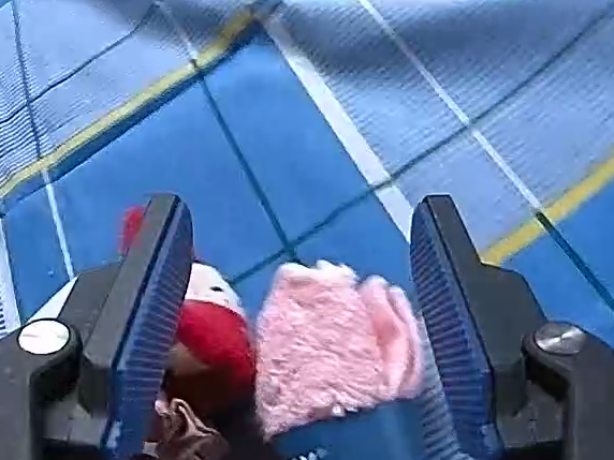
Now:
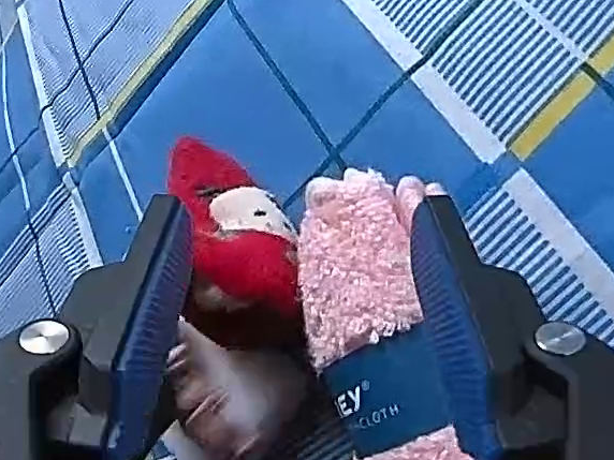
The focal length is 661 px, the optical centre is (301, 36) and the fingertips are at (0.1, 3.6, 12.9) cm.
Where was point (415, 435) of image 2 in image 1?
out of view
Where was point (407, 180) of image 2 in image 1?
[374, 280]
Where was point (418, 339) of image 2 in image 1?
[377, 417]
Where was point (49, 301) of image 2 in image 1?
out of view
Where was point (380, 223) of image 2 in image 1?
[354, 312]
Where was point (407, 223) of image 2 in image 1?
[377, 317]
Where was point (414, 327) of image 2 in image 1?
[377, 405]
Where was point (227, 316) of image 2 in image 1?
[174, 379]
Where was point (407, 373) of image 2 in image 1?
[365, 444]
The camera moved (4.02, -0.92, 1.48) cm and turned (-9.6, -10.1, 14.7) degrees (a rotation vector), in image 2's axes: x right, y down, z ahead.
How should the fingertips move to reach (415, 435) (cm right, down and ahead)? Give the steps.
Same point in image 1: out of view, so can't triangulate
Depth ≈ 12.8 cm
Right of the camera ≈ 2.6 cm
Down from the camera ≈ 9.0 cm
Offset = (right, down, depth) - fingertips = (2.6, 9.0, 12.8) - (0.1, 3.6, 12.9) = (2.5, 5.4, -0.1) cm
Between the fingers? no
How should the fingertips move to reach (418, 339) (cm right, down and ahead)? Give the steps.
Same point in image 1: (377, 417)
Lens distortion: too large to triangulate
Depth ≈ 14.0 cm
Right of the camera ≈ 2.7 cm
Down from the camera ≈ 7.0 cm
Offset = (right, down, depth) - fingertips = (2.7, 7.0, 14.0) - (0.1, 3.6, 12.9) = (2.6, 3.4, 1.1) cm
Between the fingers? no
